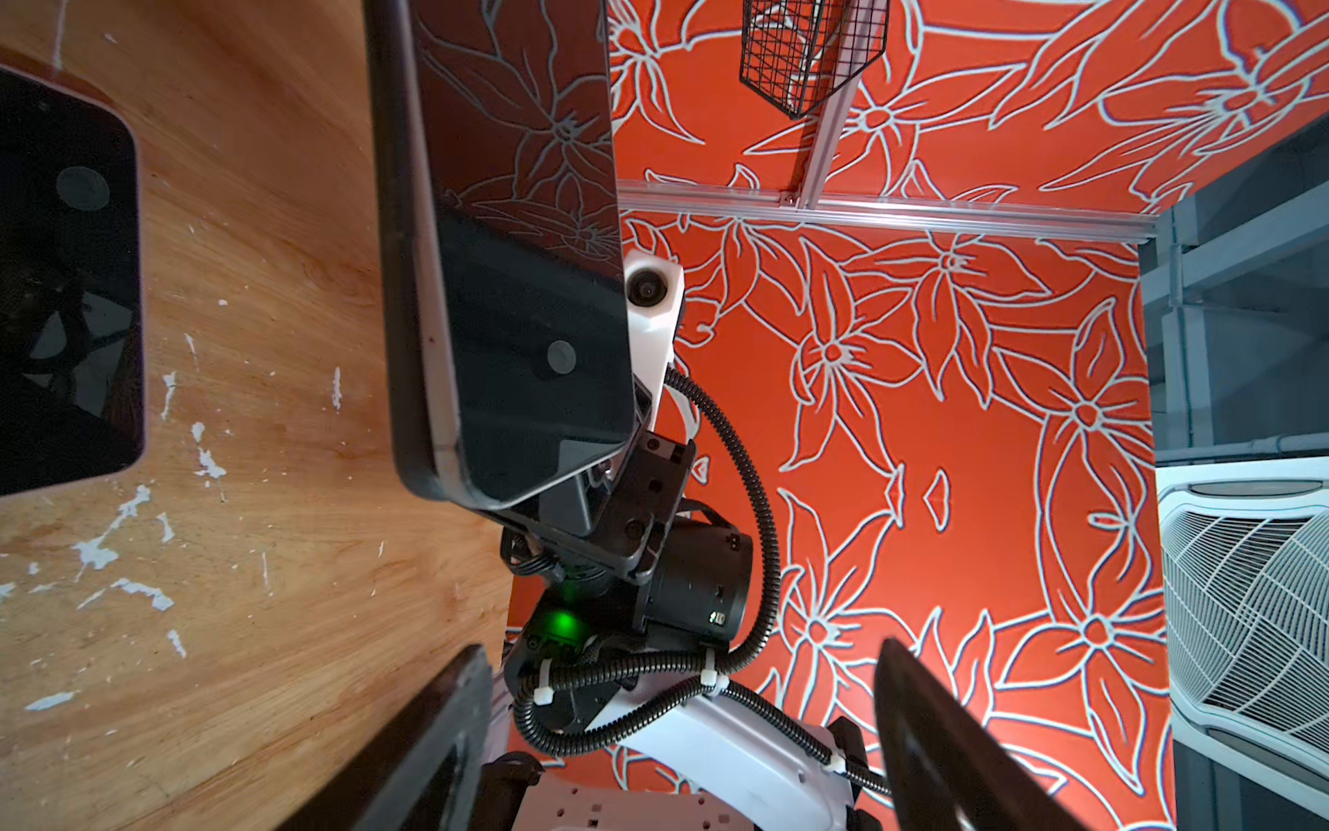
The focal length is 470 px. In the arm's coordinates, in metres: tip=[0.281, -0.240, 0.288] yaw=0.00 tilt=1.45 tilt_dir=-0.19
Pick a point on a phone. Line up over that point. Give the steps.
Phone: at (518, 215)
Going straight down, the gripper lands: left of the image
Offset right in the image ≈ 0.063 m
Offset up in the image ≈ 0.064 m
Image right, in the arm's axes = (cos(yaw), sin(yaw)) = (cos(0.00), sin(0.00)) = (1.000, 0.000)
Image up, in the arm's axes = (-sin(yaw), cos(yaw)) = (0.000, 1.000)
Move = offset right · image right + offset up · image up = 0.063 · (1.000, 0.000) + 0.064 · (0.000, 1.000) = (0.063, 0.064) m
New position = tip + move = (0.281, -0.240) + (0.063, 0.064) = (0.344, -0.176) m
Length of the move = √(0.063² + 0.064²) = 0.090 m
Lined up to begin with (within 0.02 m)? 0.090 ≥ 0.02, so no
